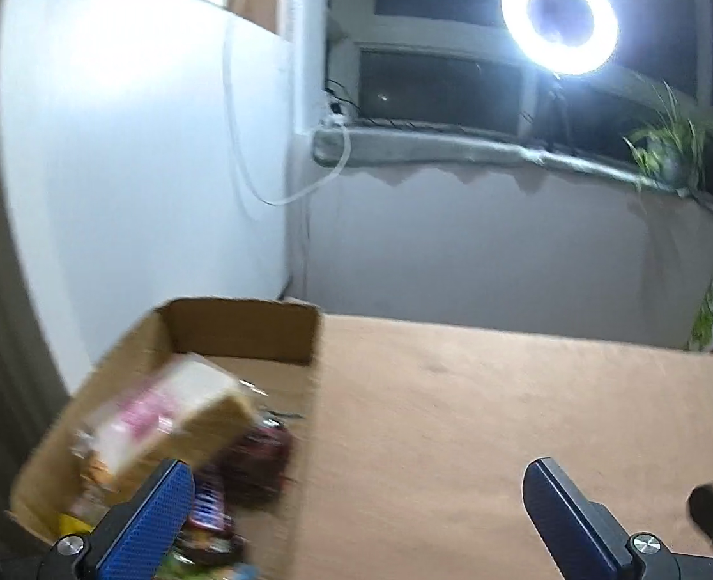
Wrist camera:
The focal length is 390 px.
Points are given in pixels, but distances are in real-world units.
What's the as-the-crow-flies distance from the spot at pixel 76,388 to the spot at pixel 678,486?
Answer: Approx. 489 mm
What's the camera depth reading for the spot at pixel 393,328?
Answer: Approx. 427 mm
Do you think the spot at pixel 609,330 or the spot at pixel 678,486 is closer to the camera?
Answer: The spot at pixel 678,486
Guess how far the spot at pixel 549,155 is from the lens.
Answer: Approx. 715 mm
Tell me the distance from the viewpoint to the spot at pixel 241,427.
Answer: Approx. 207 mm
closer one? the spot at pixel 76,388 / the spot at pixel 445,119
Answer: The spot at pixel 76,388
